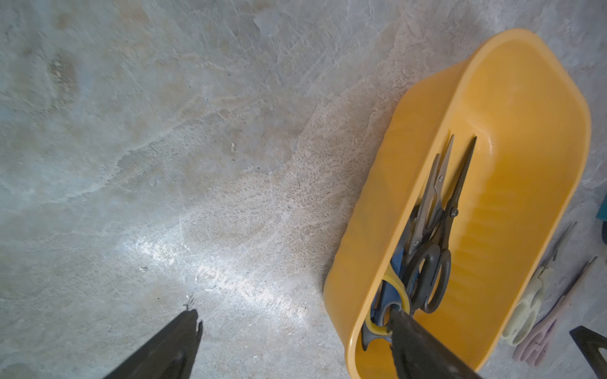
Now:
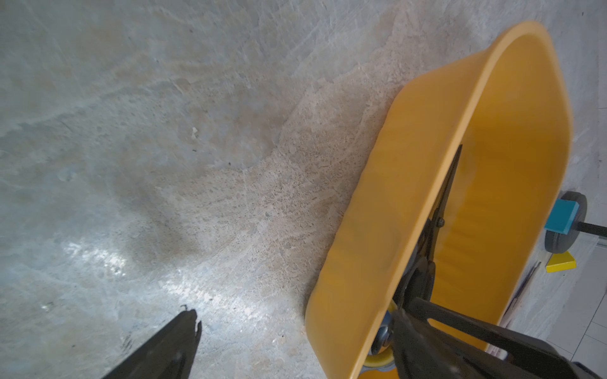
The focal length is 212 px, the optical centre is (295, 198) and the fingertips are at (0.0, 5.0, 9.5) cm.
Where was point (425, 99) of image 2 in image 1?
[420, 103]
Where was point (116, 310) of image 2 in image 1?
[183, 276]
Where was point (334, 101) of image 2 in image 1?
[341, 111]
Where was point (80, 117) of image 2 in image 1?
[161, 143]
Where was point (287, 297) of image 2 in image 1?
[308, 275]
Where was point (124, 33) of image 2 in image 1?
[186, 84]
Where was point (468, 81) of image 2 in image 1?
[449, 89]
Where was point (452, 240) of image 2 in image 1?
[471, 230]
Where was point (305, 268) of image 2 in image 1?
[323, 252]
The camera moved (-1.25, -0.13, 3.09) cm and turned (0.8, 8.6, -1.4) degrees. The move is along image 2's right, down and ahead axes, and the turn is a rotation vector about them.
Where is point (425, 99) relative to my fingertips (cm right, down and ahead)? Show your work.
Same point in image 1: (420, 103)
Lens distortion: small
Without the rotation = (420, 103) rotated by (-0.8, -8.6, 1.4) degrees = (382, 116)
Parallax in x = 382 − 425 = -43 px
Pixels from centre = 382 − 295 = 87 px
Depth = (focal length × move right − pixels from centre × move ahead) / parallax = (212 × (-1.25) − 87 × 3.09) / (-43) = (-265 − 268.83) / (-43) = -533.83 / (-43) = 12.4 cm
Right of the camera ≈ 7.6 cm
Down from the camera ≈ -5.4 cm
From the fingertips = (right, down, depth) − fingertips = (7.6, -5.4, 12.4) − (0.0, 5.0, 9.5) = (7.6, -10.4, 2.9) cm
Would the fingertips close on that exact spot? no
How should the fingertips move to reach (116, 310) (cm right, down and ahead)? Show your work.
Same point in image 1: (183, 276)
Lens distortion: small
Without the rotation = (183, 276) rotated by (-0.8, -8.6, 1.4) degrees = (135, 284)
Parallax in y = 284 − 310 = -26 px
Pixels from centre = 284 − 198 = 86 px
Depth = (focal length × move down − pixels from centre × move ahead) / parallax = (212 × (-0.13) − 86 × 3.09) / (-26) = (-27.56 − 265.74) / (-26) = -293.3 / (-26) = 11.3 cm
Right of the camera ≈ -9.6 cm
Down from the camera ≈ 5.6 cm
From the fingertips = (right, down, depth) − fingertips = (-9.6, 5.6, 11.3) − (0.0, 5.0, 9.5) = (-9.6, 0.6, 1.8) cm
Would the fingertips close on that exact spot? no
